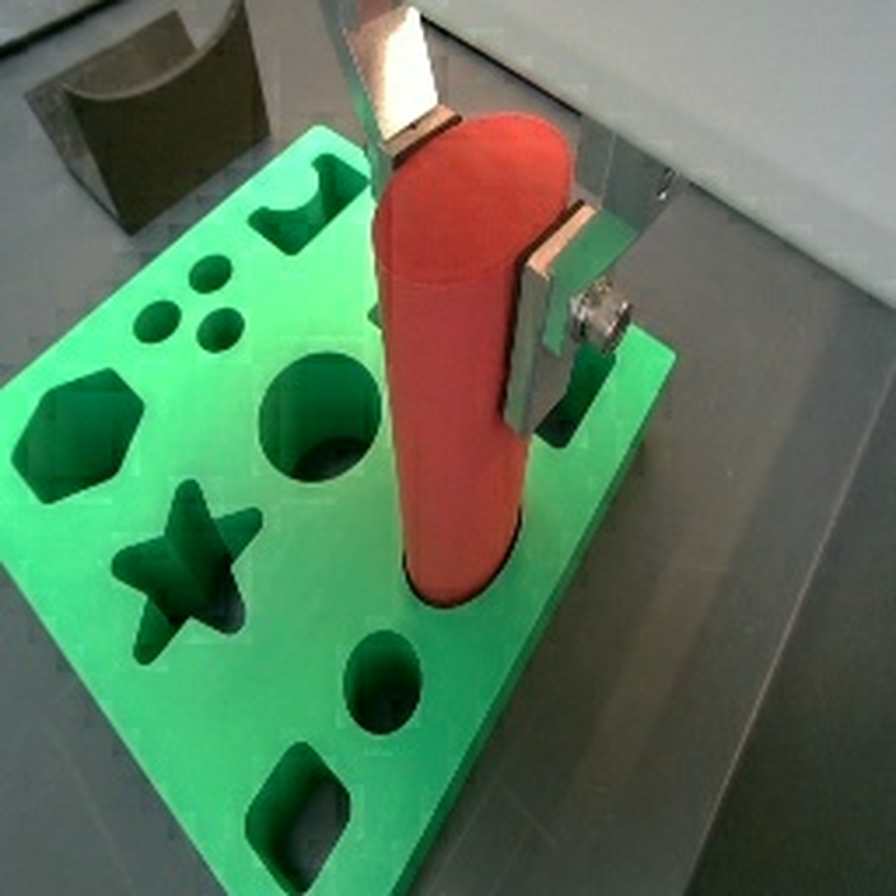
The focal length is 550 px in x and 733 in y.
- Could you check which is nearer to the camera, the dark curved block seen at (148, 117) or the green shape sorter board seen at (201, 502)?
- The green shape sorter board
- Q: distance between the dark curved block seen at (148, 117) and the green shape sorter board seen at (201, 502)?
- Approximately 8.6 inches
